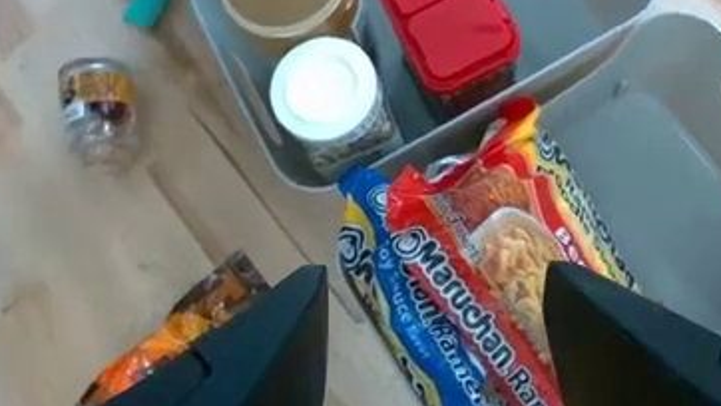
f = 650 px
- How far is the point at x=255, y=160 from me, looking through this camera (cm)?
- 38.0 centimetres
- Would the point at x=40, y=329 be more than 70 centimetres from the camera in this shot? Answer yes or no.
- no
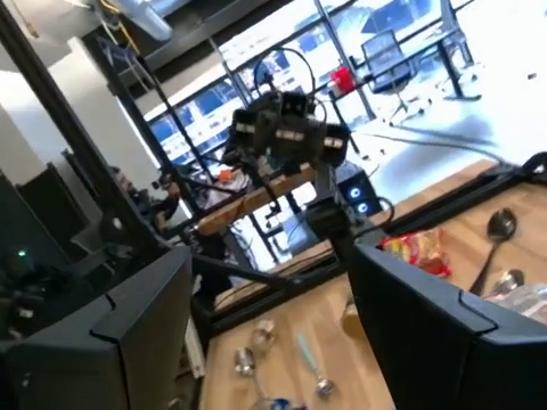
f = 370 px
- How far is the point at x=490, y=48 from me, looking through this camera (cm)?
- 444.2 centimetres
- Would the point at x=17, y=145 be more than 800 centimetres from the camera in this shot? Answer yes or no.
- no
